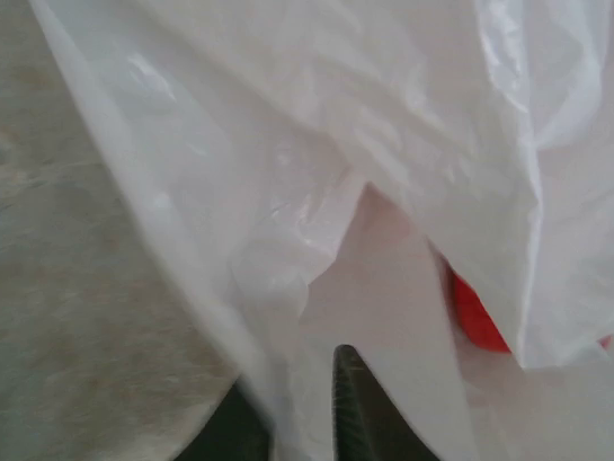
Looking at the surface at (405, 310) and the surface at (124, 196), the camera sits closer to the surface at (124, 196).
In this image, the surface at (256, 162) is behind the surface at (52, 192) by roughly 0.039 m.
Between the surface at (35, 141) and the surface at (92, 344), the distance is 0.053 m.
